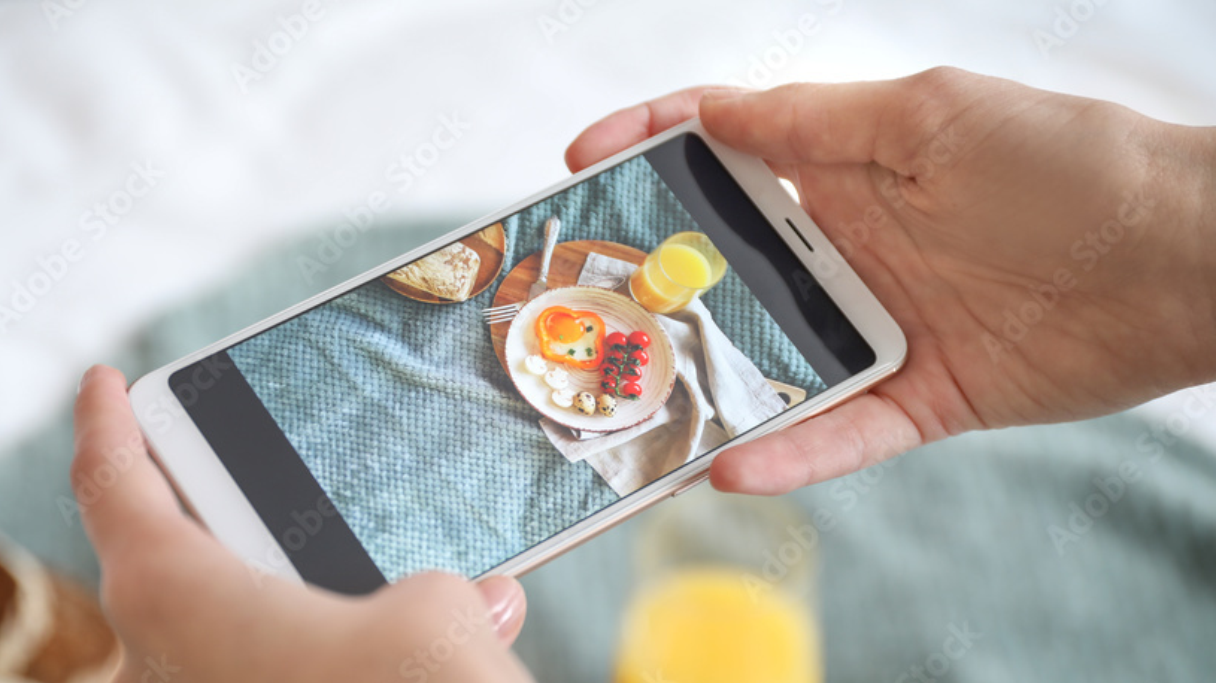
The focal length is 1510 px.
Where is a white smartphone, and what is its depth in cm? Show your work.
Position in the image: (518, 373)
Edges: (178, 486), (846, 266)
Span in the image = sqrt((846 - 178)^2 + (486 - 266)^2) = 703 px
Actual span ≈ 16.8 cm
Distance from the camera = focal length * actual span / span in the image = 1510 * 16.8 / 703 = 36.1 cm
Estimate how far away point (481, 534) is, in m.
0.34
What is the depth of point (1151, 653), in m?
0.48
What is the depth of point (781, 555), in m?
0.42
